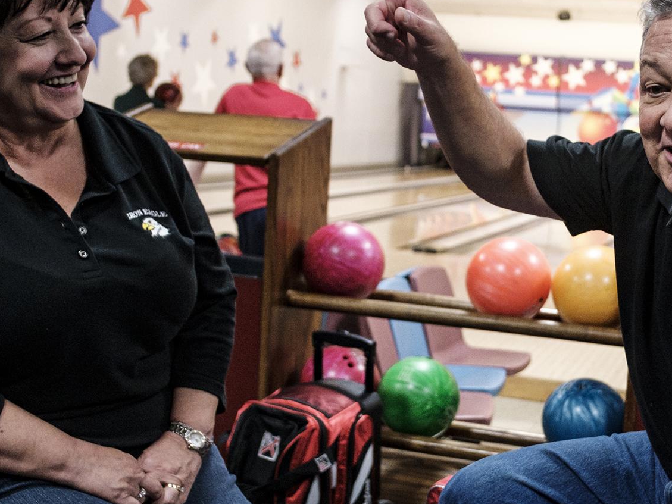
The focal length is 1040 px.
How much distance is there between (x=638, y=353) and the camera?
1322mm

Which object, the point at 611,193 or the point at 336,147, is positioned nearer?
the point at 611,193

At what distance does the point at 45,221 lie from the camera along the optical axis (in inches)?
50.4

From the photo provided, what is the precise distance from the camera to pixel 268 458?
7.16 ft

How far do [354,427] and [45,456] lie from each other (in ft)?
3.60

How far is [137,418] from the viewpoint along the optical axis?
137cm

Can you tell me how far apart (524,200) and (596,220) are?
0.11m

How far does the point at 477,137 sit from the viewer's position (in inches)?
58.3

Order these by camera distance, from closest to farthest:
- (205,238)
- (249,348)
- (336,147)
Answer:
(205,238), (249,348), (336,147)

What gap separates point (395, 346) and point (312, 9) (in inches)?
380

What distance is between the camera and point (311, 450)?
218 centimetres

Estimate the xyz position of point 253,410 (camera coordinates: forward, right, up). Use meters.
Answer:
(2.27, -0.18, -0.35)

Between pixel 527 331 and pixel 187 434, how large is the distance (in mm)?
1246

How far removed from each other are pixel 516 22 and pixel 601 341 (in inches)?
543

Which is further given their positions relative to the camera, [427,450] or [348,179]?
[348,179]

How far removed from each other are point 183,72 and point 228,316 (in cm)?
775

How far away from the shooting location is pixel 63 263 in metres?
1.26

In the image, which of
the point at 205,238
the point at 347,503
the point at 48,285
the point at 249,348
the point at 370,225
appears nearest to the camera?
the point at 48,285

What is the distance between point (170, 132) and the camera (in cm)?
278

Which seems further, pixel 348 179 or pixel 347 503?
pixel 348 179

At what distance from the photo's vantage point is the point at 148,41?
843 centimetres

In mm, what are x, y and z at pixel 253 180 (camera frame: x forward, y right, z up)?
(4030, -316, 275)

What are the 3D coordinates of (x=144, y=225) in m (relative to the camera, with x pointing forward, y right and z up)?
(1.37, -0.25, 0.03)
